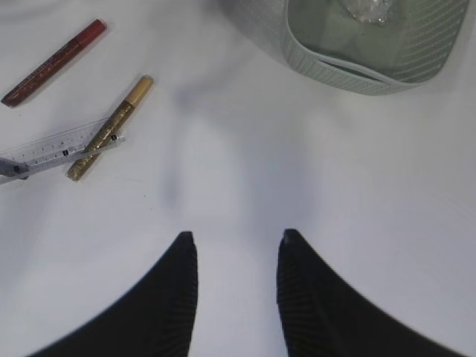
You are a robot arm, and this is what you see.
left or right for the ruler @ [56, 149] Left for the ruler @ [56, 149].
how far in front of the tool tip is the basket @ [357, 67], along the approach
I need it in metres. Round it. Looks like 0.21 metres.
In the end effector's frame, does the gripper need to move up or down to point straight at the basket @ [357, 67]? In gripper coordinates, pointing straight at the basket @ [357, 67] requires the gripper to move up.
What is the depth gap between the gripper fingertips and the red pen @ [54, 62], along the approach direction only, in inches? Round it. About 12 inches along the axis.
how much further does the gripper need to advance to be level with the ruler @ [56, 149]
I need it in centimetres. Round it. 26 centimetres along the approach axis.
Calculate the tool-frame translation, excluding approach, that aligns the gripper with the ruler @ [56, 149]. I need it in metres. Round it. To center the ruler @ [56, 149] on the tool axis, the gripper moves 0.18 metres left and 0.07 metres down.
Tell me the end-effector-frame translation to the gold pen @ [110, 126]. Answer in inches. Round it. Go 5 inches left, 2 inches down and 10 inches forward.
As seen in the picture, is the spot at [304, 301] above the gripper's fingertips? No.
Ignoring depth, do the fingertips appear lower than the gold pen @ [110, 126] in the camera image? Yes.
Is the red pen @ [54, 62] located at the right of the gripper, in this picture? No
